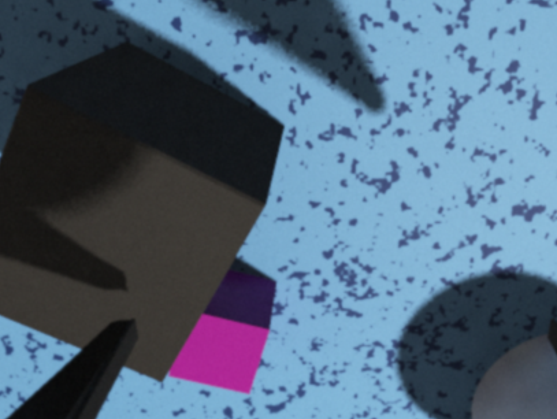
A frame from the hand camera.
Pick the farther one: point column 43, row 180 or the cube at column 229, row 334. The more distant is the cube at column 229, row 334.
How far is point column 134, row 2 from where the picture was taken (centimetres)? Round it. The camera is 18 cm from point column 134, row 2.
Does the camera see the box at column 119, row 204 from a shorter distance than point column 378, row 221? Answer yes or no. Yes.
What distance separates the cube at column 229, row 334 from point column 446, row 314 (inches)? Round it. Just about 4 in.
